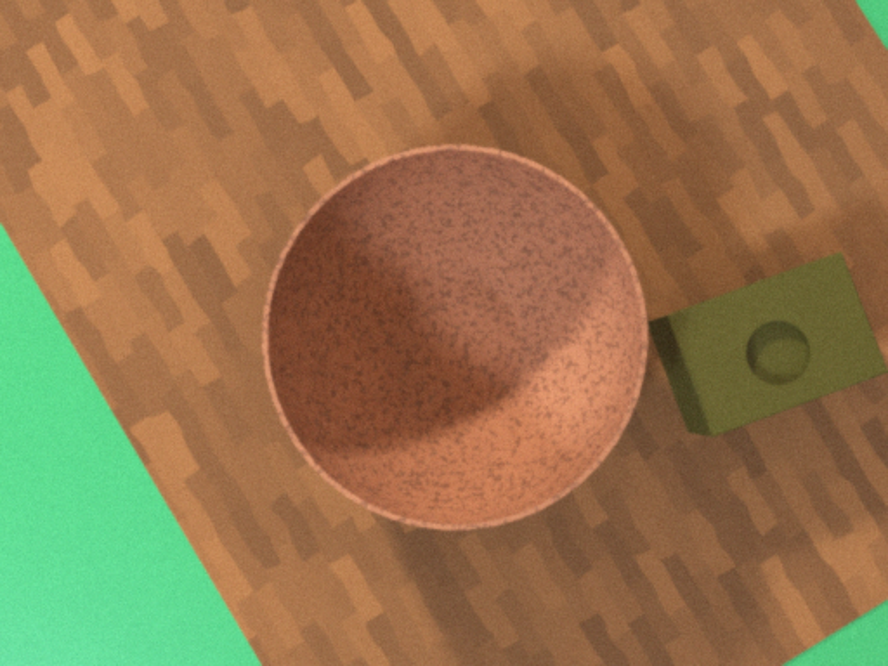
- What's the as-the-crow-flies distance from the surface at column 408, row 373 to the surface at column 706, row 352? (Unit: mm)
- 121 millimeters
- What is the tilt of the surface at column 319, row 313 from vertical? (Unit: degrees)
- 34 deg
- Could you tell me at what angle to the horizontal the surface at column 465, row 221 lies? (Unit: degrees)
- 50 deg
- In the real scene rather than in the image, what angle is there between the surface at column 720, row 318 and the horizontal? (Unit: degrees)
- 0 deg
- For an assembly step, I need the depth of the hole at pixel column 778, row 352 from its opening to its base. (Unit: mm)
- 5 millimeters
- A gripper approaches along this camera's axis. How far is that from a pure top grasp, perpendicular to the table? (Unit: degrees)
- 3 deg
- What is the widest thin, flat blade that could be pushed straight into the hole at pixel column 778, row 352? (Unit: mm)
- 25 millimeters
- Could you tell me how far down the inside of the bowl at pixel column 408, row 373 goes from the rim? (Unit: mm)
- 68 millimeters
